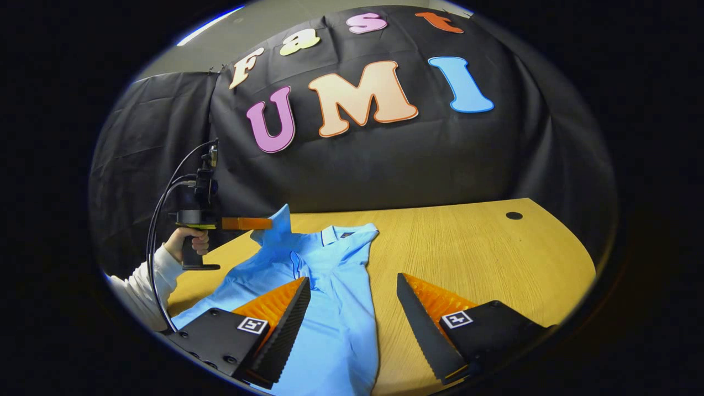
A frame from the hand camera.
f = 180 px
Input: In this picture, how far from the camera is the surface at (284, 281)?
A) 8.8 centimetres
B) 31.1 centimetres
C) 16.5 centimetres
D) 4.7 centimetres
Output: B
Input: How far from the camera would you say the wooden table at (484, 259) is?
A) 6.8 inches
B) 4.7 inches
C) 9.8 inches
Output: C
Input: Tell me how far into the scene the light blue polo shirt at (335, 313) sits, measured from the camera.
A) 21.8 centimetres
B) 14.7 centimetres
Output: A
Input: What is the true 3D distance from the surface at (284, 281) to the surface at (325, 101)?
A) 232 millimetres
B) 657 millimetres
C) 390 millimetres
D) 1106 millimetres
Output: B
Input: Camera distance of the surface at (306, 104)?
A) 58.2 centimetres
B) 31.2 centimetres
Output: A
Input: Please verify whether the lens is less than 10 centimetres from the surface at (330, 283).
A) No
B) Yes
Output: A
